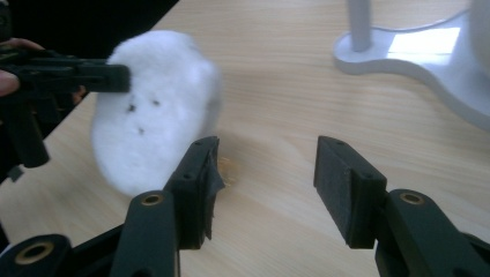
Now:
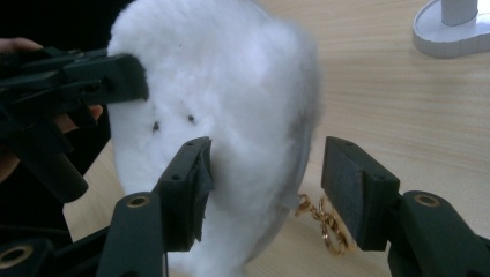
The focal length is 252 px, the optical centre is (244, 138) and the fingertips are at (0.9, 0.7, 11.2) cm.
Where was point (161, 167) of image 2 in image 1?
[131, 133]
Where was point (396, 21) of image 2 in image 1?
[324, 44]
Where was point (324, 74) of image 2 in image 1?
[266, 80]
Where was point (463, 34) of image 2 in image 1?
[364, 58]
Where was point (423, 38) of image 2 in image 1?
[338, 58]
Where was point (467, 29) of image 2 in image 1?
[366, 55]
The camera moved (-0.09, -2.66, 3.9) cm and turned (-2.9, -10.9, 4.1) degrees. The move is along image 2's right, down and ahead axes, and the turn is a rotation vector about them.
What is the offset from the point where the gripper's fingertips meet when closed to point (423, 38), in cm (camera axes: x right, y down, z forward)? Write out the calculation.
Match in image 1: (338, 58)
Lens distortion: small
Without the rotation = (338, 58) rotated by (2.9, 10.9, -4.1) degrees = (393, 26)
Shift in x = 393 - 423 = -30 px
Pixels from centre = 393 - 244 = 149 px
Depth = (focal length · move right - pixels from centre · move ahead) / shift = (252 · (-0.09) - 149 · 3.9) / (-30) = (-22.68 - 581.1) / (-30) = -603.78 / (-30) = 20.1 cm
Right of the camera ≈ 14.4 cm
Down from the camera ≈ -8.1 cm
Offset = (right, down, depth) - fingertips = (14.4, -8.1, 20.1) - (0.9, 0.7, 11.2) = (13.5, -8.8, 8.9) cm
Between the fingers? no
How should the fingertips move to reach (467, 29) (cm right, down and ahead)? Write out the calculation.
Match in image 1: (366, 55)
Lens distortion: small
Without the rotation = (366, 55) rotated by (2.9, 10.9, -4.1) degrees = (427, 18)
Shift in x = 427 - 467 = -40 px
Pixels from centre = 427 - 244 = 183 px
Depth = (focal length · move right - pixels from centre · move ahead) / shift = (252 · (-0.09) - 183 · 3.9) / (-40) = (-22.68 - 713.7) / (-40) = -736.38 / (-40) = 18.4 cm
Right of the camera = (x - centre x) · depth / focal length = (467 - 244) · 18.4 / 252 = 16.3 cm
Down from the camera = (y - centre y) · depth / focal length = (29 - 138) · 18.4 / 252 = -8.0 cm
Offset = (right, down, depth) - fingertips = (16.3, -8.0, 18.4) - (0.9, 0.7, 11.2) = (15.4, -8.7, 7.2) cm
Between the fingers? no
